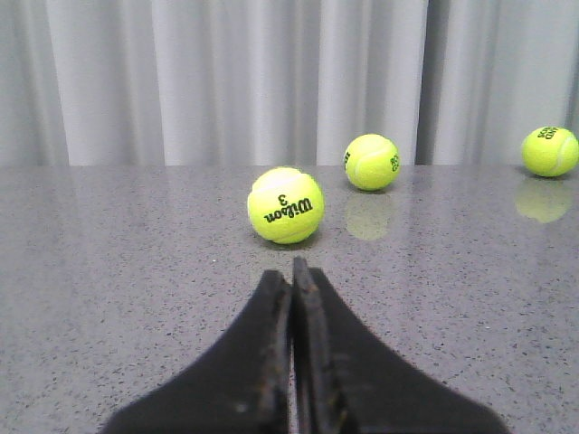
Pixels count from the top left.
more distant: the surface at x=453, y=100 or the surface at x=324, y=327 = surface at x=453, y=100
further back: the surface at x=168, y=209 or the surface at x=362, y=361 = surface at x=168, y=209
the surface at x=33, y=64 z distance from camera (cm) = 64.1
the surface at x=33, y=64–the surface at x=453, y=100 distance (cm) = 60.3
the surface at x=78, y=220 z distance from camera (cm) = 45.8
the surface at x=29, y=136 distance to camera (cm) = 67.4
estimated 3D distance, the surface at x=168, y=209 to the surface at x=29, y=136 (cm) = 33.8
